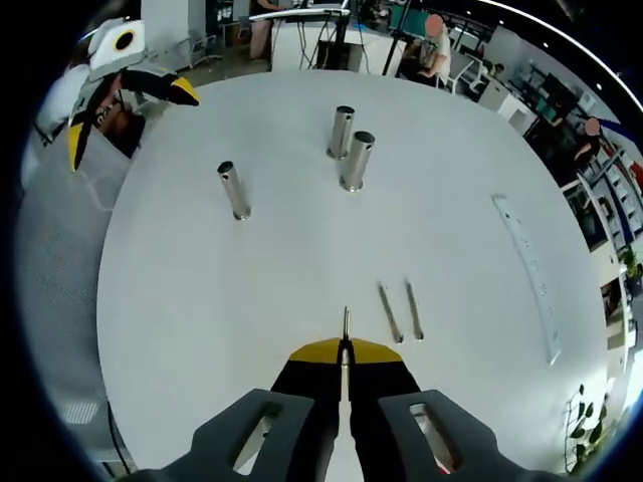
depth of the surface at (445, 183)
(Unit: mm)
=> 259 mm
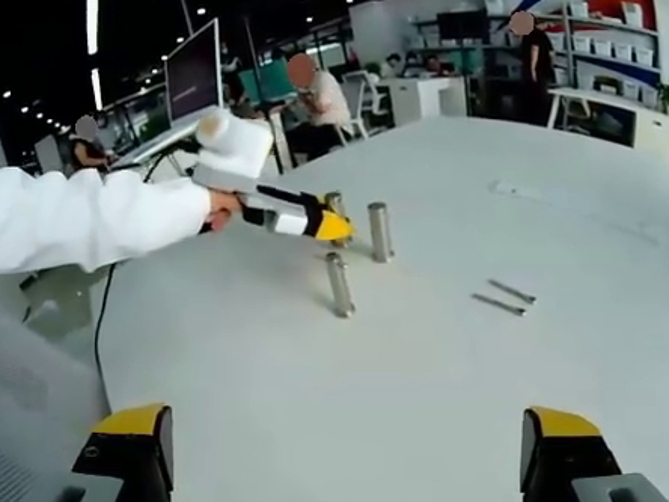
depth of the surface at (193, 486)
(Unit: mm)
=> 164 mm
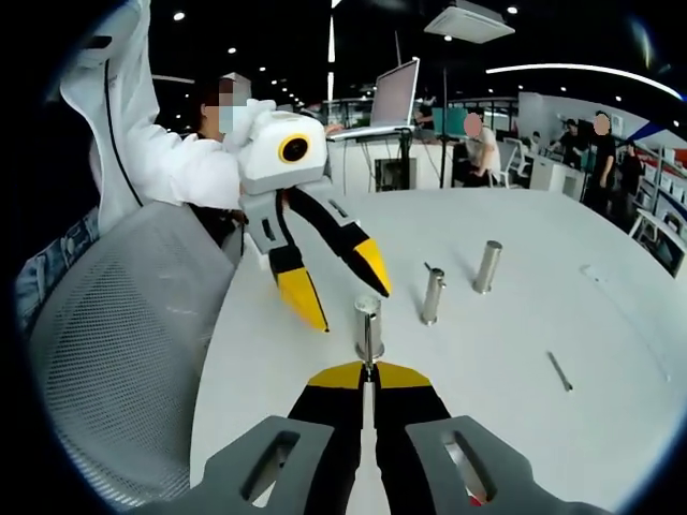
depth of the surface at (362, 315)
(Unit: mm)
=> 164 mm
